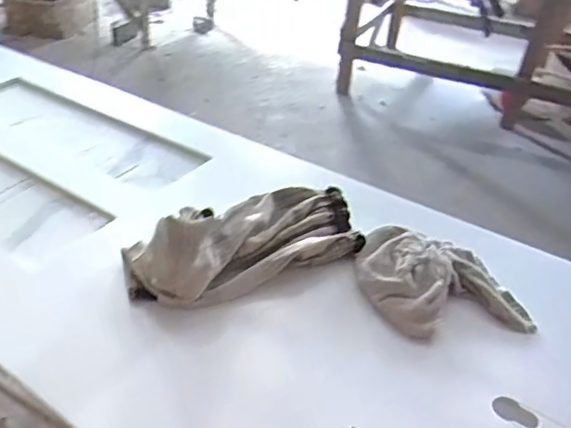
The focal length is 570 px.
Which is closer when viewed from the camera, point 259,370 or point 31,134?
point 259,370

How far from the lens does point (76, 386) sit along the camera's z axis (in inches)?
28.10

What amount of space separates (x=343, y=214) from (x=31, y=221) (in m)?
0.558

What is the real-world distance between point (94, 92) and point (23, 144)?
325 mm

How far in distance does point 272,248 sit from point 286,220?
0.067 metres

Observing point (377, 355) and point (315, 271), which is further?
point (315, 271)

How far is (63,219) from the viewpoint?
1019 mm

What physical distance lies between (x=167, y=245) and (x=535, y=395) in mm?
528

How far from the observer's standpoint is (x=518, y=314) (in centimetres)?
87.1

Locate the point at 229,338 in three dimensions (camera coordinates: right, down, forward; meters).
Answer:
(-0.084, 0.186, 0.844)

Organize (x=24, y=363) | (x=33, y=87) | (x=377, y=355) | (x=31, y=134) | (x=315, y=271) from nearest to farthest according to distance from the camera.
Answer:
(x=24, y=363) < (x=377, y=355) < (x=315, y=271) < (x=31, y=134) < (x=33, y=87)

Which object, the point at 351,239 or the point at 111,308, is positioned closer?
the point at 111,308

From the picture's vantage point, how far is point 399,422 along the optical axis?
2.612ft

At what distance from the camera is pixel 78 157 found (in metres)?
1.190

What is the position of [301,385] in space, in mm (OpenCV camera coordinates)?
(24, 251, 830)

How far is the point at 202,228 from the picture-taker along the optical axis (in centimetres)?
80.5

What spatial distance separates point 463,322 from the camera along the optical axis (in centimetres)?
85.7

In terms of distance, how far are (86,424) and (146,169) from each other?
607 mm

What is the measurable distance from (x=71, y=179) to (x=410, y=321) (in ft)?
2.400

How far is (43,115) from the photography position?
1329 mm

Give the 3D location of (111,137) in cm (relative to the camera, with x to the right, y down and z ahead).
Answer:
(-37.7, -16.6, 123.0)

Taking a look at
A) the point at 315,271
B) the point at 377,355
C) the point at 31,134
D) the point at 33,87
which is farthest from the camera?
the point at 33,87

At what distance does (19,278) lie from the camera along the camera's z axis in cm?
85.8
